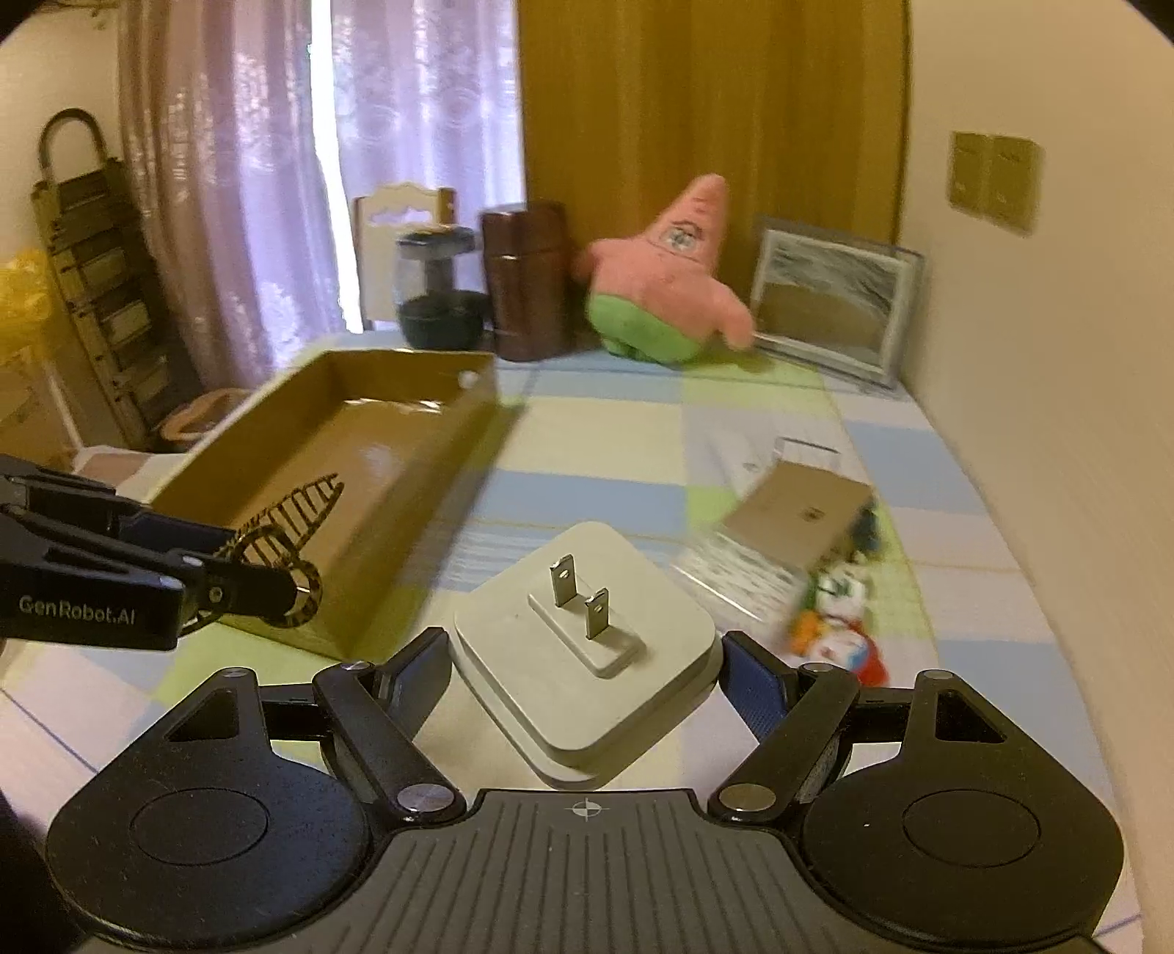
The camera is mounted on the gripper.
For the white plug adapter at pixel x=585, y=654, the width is 53 millimetres.
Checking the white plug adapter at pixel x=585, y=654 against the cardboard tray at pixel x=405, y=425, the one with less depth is the white plug adapter.
